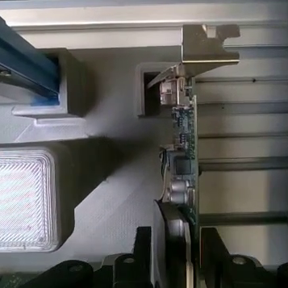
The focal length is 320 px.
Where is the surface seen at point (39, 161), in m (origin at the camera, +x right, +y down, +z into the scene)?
(-0.027, 0.005, 0.082)

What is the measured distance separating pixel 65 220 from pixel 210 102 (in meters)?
0.162

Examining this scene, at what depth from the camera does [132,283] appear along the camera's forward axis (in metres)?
0.090

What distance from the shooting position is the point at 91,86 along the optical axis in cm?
22.1

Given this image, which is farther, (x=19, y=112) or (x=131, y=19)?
(x=131, y=19)

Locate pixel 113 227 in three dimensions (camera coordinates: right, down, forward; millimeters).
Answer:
(-21, 58, 223)

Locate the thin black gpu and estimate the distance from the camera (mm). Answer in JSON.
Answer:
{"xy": [182, 144], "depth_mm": 160}

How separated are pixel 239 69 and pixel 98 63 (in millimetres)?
99

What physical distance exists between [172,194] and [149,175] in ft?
0.228

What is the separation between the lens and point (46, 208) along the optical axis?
82 millimetres

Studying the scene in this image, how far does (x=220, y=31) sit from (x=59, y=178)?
66 millimetres

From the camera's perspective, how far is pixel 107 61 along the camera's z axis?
0.725ft

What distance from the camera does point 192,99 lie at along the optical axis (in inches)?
5.54

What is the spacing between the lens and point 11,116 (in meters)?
0.223

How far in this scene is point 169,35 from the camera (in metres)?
0.223

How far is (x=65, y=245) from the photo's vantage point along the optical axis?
22.4cm

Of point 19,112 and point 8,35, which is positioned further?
point 19,112

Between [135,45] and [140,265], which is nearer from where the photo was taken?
[140,265]
